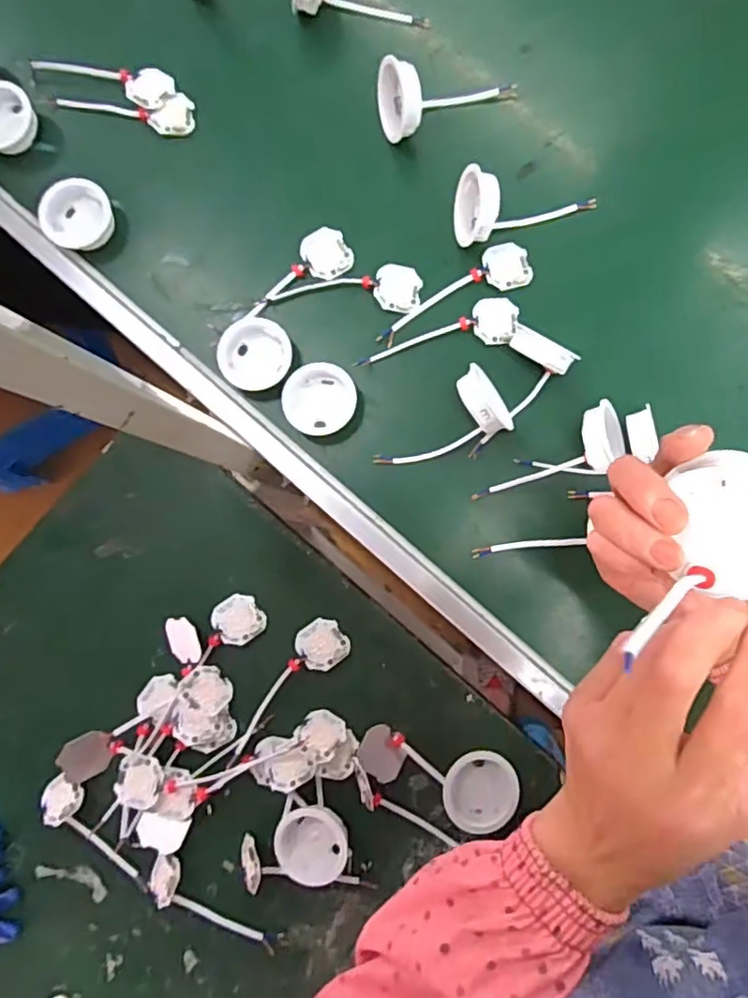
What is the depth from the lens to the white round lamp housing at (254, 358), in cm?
63.6
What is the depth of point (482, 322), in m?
0.633
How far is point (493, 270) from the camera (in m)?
0.638
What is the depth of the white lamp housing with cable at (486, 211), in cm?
61.5
